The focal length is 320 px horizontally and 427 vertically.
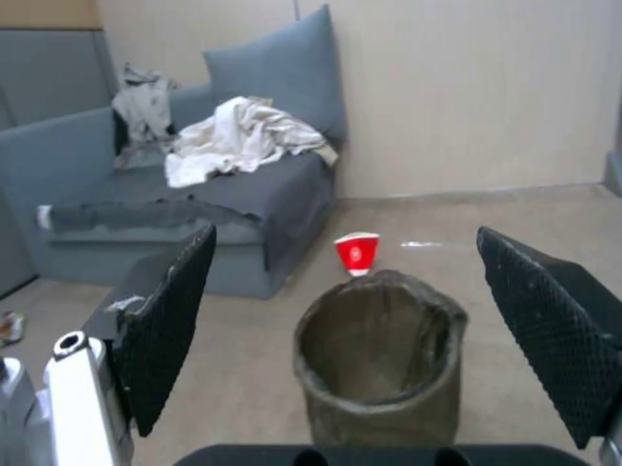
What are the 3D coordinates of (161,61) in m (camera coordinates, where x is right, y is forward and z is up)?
(-0.838, 1.772, 0.735)

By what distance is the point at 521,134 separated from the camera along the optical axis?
134.3 centimetres

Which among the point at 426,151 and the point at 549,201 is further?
the point at 426,151

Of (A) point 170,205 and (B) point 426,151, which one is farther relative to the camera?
(B) point 426,151

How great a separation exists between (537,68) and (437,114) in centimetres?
38.7

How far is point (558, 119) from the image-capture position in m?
1.286

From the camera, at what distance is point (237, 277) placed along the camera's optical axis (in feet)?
3.552

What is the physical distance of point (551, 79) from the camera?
1.253 metres

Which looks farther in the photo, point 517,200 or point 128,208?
point 517,200

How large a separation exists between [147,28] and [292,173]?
1221 millimetres

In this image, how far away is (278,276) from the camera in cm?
109.1

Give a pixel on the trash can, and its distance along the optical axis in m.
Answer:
(378, 363), 0.610 m

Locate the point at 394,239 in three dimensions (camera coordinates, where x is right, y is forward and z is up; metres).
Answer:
(0.333, 1.257, -0.009)

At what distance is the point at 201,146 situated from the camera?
134.5cm

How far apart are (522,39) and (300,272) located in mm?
1112

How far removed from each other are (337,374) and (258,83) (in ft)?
3.748

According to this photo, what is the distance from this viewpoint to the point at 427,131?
57.21 inches

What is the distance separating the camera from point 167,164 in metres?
1.321
